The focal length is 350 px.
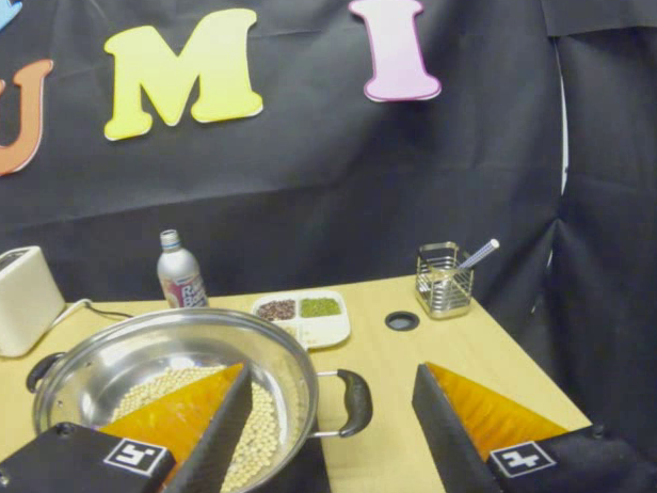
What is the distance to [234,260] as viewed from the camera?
776 millimetres

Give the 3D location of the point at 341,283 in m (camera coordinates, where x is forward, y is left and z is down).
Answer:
(0.827, -0.032, 0.101)

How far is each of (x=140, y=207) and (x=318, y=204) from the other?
16.24 inches

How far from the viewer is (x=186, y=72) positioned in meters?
0.615

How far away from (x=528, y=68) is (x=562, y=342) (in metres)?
0.826

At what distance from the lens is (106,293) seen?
2.507 ft

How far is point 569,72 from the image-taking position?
58.1cm

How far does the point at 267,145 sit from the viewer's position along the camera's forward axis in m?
0.695

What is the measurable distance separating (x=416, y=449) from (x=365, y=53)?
2.601 feet

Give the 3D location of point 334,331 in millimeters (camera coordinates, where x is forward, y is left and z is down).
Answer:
(508, -9, 146)

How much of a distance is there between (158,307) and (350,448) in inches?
20.13

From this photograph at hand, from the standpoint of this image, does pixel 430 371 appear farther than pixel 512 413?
Yes

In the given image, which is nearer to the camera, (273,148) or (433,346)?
(433,346)

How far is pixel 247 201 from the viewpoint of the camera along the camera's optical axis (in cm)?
73.2

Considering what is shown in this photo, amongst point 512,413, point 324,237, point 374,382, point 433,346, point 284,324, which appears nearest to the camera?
point 512,413

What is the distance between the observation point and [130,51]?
22.29 inches

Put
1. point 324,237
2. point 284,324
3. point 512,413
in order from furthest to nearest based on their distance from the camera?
point 324,237, point 284,324, point 512,413

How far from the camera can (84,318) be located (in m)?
0.584

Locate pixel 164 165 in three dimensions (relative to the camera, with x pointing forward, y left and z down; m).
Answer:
(0.679, 0.361, -0.199)

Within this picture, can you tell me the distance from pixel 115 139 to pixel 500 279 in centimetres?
104.5

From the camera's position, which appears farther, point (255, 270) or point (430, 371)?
point (255, 270)

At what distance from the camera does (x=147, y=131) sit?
2.121ft

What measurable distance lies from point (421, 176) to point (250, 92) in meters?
0.435
